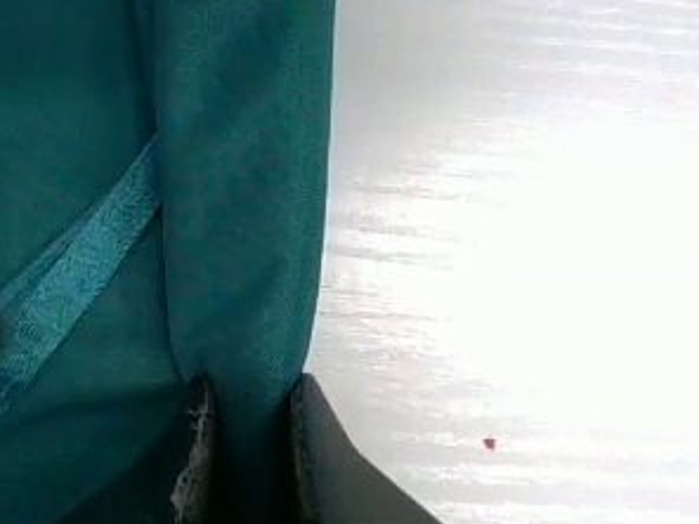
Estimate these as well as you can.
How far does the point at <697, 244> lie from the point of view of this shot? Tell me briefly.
Somewhere near 163 mm.

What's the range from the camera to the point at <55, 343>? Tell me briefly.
Roughly 149 mm.

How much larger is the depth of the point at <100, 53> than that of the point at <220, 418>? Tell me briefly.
The point at <100, 53> sits 21 mm further back.

